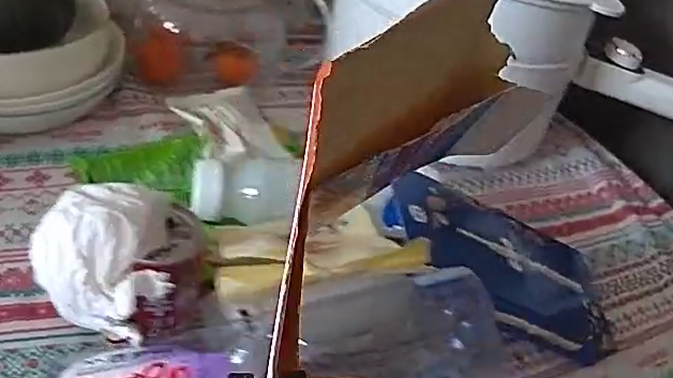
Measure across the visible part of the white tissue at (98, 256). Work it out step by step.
True size ~ 6.8 cm
Edges: (76, 324), (122, 184)
Size in the image = sqrt((122 - 76)**2 + (324 - 184)**2) = 147 px
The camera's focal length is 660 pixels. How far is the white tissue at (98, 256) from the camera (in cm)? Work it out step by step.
Depth = focal length * true size / size in the image = 660 * 6.8 / 147 = 30.5 cm
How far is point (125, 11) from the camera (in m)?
0.526
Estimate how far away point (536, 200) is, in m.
0.519
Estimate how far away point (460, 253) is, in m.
0.346
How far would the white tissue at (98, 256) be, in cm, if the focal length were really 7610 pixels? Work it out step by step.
Depth = focal length * true size / size in the image = 7610 * 6.8 / 147 = 352.0 cm
